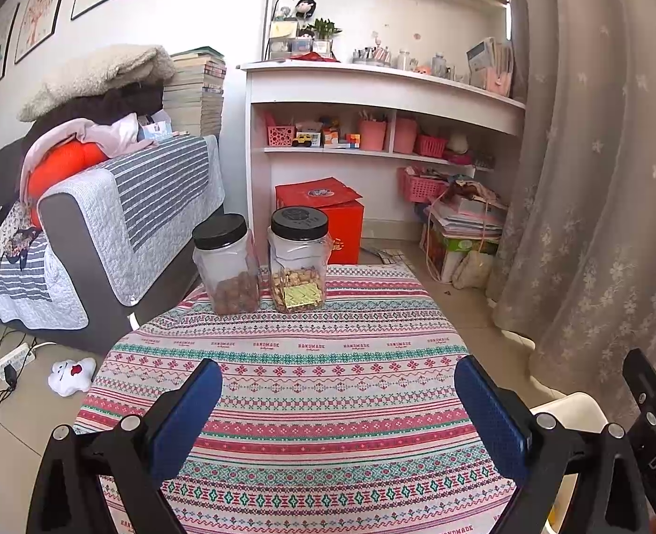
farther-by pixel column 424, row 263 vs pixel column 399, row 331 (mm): 742
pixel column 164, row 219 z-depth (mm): 707
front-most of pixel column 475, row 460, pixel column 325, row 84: pixel column 475, row 460
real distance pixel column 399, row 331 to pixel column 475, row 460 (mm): 253
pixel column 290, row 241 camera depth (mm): 438
